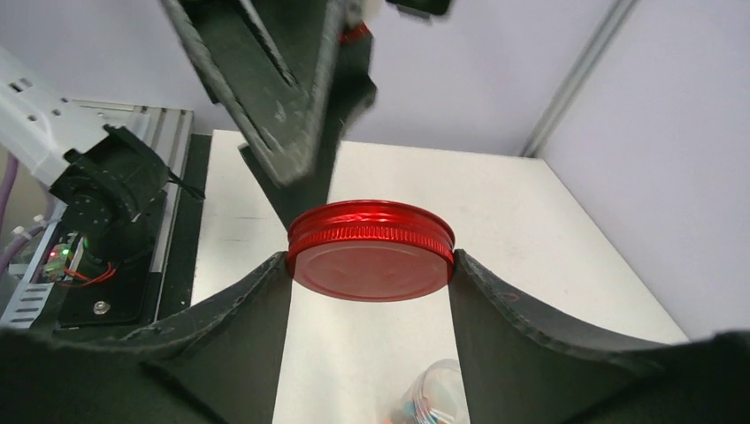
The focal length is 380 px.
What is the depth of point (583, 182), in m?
0.775
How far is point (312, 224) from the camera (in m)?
0.123
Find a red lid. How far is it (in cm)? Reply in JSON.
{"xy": [371, 246], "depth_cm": 12.0}
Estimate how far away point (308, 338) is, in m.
0.424
